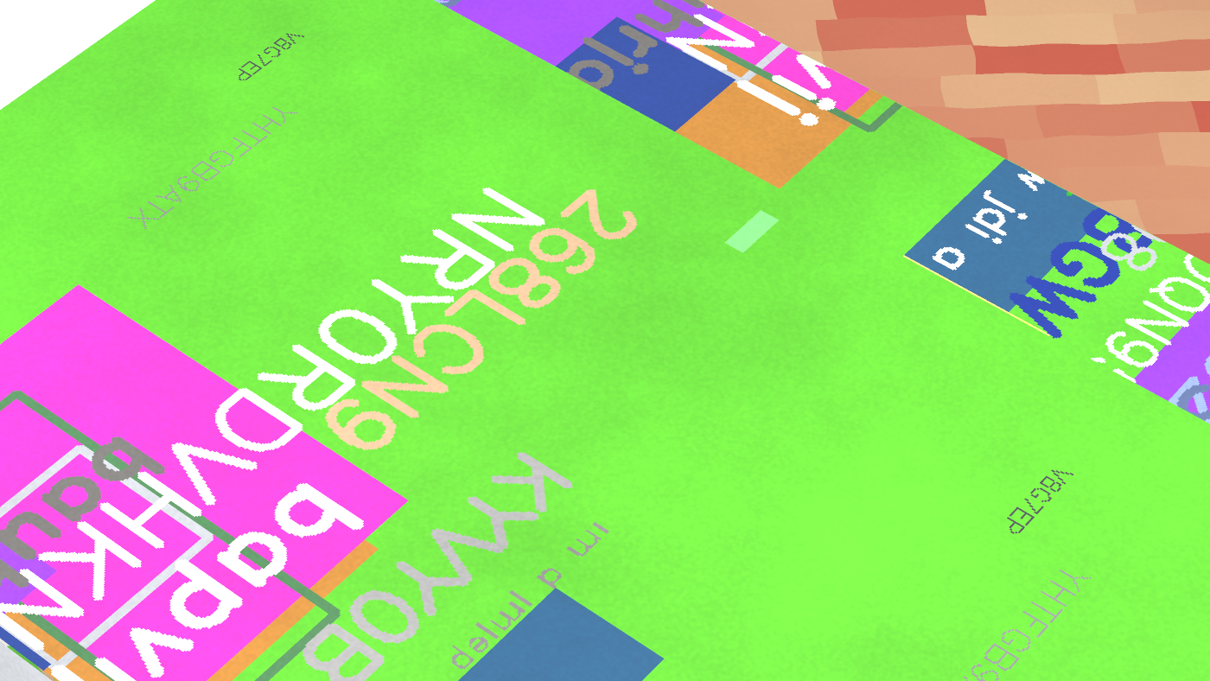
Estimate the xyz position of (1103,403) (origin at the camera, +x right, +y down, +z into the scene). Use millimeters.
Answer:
(75, 9, 424)

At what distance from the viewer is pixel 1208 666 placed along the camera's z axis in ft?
1.282

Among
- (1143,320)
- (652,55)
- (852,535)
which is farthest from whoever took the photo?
(652,55)

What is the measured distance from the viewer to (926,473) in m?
0.415

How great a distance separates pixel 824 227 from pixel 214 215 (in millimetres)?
98

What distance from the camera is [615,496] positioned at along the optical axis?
1.355ft

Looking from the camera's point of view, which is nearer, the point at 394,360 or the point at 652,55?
the point at 394,360

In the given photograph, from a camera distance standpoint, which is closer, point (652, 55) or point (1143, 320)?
point (1143, 320)

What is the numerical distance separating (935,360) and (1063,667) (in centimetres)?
5.9

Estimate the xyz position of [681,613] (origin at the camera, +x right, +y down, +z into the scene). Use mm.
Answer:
(11, 38, 398)

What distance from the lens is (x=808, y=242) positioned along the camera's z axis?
448 mm

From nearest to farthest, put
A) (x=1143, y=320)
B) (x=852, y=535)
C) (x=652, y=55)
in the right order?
(x=852, y=535) < (x=1143, y=320) < (x=652, y=55)

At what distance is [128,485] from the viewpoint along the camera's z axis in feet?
1.363

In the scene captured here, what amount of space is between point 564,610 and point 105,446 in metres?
0.075

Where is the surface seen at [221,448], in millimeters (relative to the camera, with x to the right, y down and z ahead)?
(-57, 16, 420)

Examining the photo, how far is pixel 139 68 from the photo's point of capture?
1.569 ft

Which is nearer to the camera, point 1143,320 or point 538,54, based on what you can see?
point 1143,320

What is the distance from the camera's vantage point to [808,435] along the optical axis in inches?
16.55

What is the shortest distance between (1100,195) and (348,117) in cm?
13.2

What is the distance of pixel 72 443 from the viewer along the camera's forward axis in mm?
421

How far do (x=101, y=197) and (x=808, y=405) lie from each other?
12.1 cm

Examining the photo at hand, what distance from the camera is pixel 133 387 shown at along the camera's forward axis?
0.429 meters
